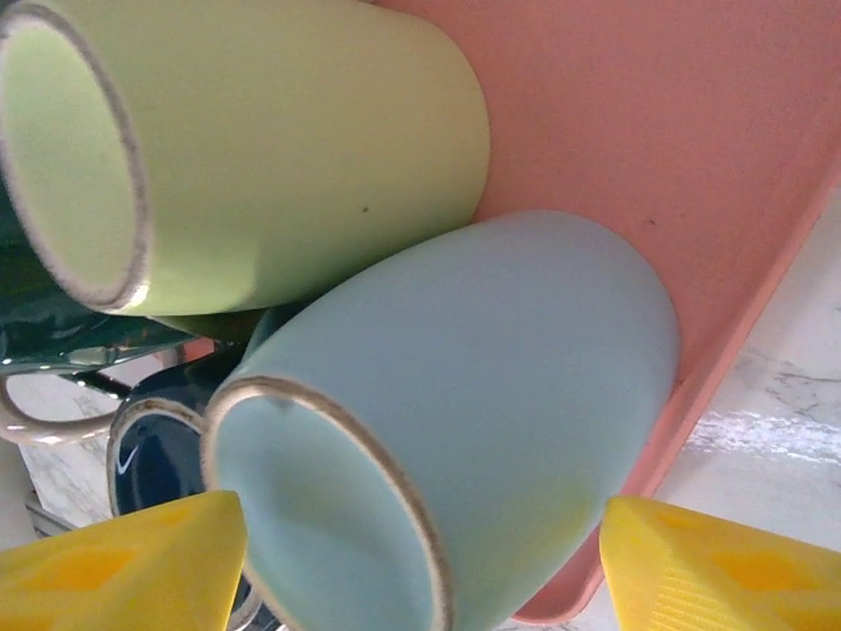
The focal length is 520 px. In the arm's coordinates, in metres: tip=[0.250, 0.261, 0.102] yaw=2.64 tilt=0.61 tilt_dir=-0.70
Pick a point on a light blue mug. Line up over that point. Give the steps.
Light blue mug: at (500, 381)
Going straight down, the gripper lands at: (423, 519)
Gap right in the picture ≈ 0.011 m
Gap up in the picture ≈ 0.029 m
Picture right, in the arm's axes = (cos(yaw), sin(yaw)) = (cos(2.64), sin(2.64)) = (-0.877, 0.481)
Picture up, in the arm's axes = (-sin(yaw), cos(yaw)) = (-0.481, -0.877)
Move = gap right × picture right + gap up × picture up = 0.011 × (-0.877, 0.481) + 0.029 × (-0.481, -0.877) = (-0.024, -0.020) m
Target = tip + move = (0.250, 0.261) + (-0.024, -0.020) = (0.226, 0.241) m
Length of the move = √((-0.024)² + (-0.020)²) = 0.031 m
Already lined up (within 0.02 m)? 0.031 ≥ 0.02, so no
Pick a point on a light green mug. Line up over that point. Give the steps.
Light green mug: at (264, 146)
Going straight down, the gripper lands at: (423, 519)
Gap right in the picture ≈ -0.040 m
Gap up in the picture ≈ 0.065 m
Picture right, in the arm's axes = (cos(yaw), sin(yaw)) = (cos(2.64), sin(2.64)) = (-0.877, 0.481)
Picture up, in the arm's axes = (-sin(yaw), cos(yaw)) = (-0.481, -0.877)
Move = gap right × picture right + gap up × picture up = -0.040 × (-0.877, 0.481) + 0.065 × (-0.481, -0.877) = (0.004, -0.076) m
Target = tip + move = (0.250, 0.261) + (0.004, -0.076) = (0.254, 0.185) m
Length of the move = √(0.004² + (-0.076)²) = 0.076 m
Already lined up (within 0.02 m)? 0.076 ≥ 0.02, so no
